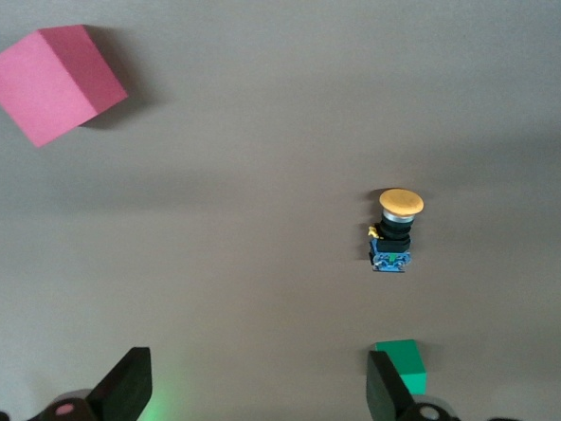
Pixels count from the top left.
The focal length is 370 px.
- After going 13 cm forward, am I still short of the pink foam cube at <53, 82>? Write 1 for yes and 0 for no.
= 0
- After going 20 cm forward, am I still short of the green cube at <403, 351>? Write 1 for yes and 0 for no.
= 1
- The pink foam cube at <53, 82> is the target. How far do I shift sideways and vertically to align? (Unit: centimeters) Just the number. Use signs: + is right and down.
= [-14.5, -15.5]
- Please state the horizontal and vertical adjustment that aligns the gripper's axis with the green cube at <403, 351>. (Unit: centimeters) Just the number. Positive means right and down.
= [+15.6, +10.7]
